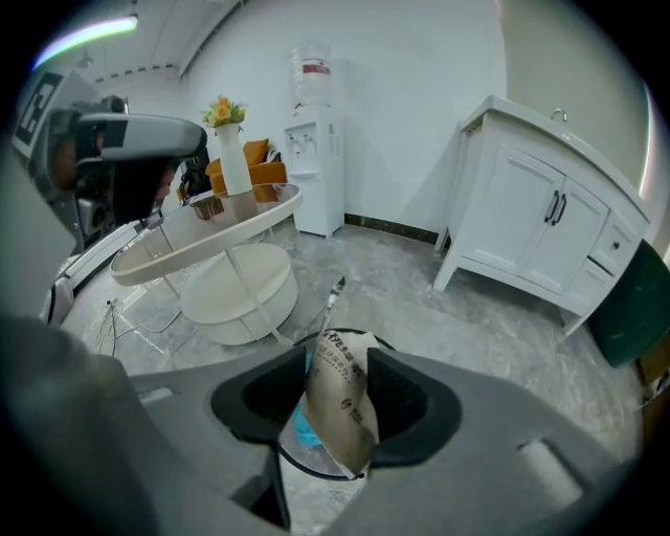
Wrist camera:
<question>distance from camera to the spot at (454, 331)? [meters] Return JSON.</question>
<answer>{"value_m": 0.509}</answer>
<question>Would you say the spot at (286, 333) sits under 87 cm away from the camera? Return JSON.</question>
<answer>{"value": true}</answer>
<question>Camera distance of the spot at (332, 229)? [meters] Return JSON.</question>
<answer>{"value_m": 1.170}</answer>
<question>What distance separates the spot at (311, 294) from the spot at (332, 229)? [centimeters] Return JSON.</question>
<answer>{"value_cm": 62.5}</answer>
